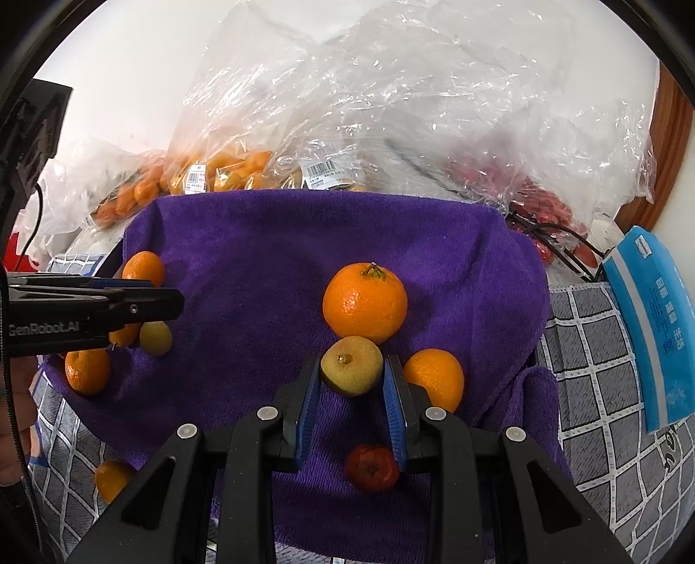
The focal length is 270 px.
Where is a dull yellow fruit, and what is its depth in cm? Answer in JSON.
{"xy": [353, 365], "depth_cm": 10.5}
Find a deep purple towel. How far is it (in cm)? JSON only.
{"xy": [252, 261], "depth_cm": 19.0}
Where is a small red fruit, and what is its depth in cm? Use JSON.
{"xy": [370, 467], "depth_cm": 9.3}
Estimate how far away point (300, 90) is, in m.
0.199
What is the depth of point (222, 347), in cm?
14.7
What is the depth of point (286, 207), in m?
0.195
